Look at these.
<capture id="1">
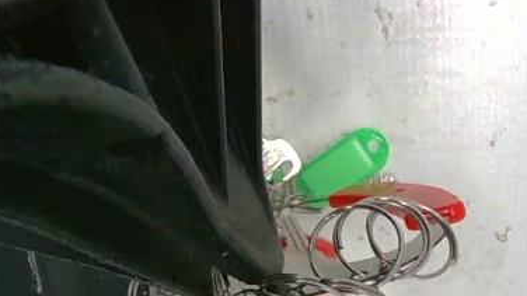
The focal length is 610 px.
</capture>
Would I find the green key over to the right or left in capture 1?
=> right
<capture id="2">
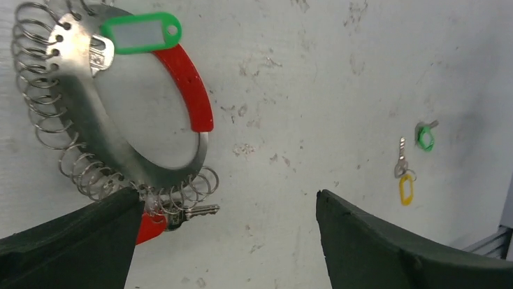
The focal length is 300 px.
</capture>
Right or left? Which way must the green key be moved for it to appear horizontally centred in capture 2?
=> right
